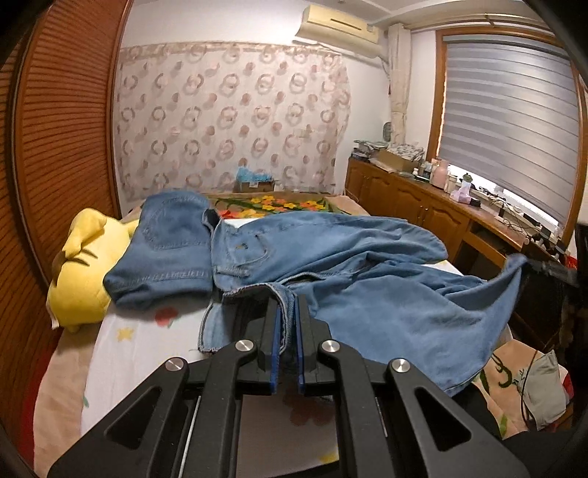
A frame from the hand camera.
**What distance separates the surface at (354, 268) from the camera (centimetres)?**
33.4 centimetres

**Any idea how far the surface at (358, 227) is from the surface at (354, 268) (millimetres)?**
181 millimetres

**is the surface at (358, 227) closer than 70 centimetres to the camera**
Yes

